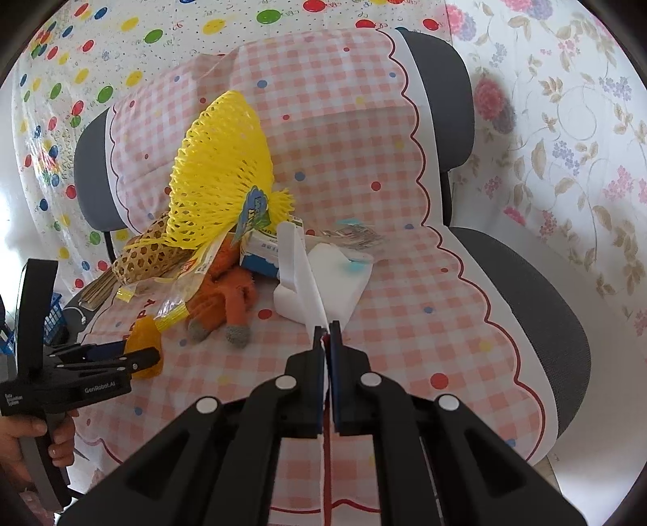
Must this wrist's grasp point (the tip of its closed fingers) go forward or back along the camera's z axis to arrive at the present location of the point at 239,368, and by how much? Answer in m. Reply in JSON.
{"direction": "forward", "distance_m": 0.063}

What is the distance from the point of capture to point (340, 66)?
10.88 inches

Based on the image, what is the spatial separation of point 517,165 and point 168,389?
0.70 metres

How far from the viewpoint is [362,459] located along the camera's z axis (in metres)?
0.13

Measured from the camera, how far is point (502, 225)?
19.54 inches

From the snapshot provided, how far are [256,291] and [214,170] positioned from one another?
0.435 ft

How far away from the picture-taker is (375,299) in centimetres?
25.5

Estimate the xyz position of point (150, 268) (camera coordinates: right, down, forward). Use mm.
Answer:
(-259, -6, 309)

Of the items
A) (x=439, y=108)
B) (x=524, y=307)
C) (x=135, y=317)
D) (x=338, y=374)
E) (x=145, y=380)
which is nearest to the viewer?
(x=338, y=374)

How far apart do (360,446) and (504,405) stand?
11.6 centimetres

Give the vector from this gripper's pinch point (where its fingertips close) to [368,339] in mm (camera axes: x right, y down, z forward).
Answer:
(39, 22, 83)

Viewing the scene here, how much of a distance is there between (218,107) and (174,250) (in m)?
0.24

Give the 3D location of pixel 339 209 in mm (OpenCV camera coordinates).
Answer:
(26, -99, 384)

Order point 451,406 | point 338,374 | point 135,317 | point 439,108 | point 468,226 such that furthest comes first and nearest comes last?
point 468,226
point 439,108
point 135,317
point 338,374
point 451,406

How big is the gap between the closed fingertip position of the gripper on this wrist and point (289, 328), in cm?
10.6

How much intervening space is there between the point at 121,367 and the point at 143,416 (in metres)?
0.06

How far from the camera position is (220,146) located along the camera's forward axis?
0.647ft

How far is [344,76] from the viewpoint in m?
0.28

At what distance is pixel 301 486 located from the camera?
11.9cm

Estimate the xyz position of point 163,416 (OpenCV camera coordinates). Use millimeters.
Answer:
(-136, 123, 154)

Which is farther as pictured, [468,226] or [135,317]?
[468,226]

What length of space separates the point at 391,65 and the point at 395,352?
15.43 inches

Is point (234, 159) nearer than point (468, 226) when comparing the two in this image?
Yes

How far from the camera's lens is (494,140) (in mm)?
430

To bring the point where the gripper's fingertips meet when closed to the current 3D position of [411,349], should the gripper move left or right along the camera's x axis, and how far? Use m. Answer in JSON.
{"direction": "right", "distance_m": 0.075}

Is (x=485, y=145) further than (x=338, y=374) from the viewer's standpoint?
Yes

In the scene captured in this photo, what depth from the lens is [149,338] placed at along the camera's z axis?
7.88 inches
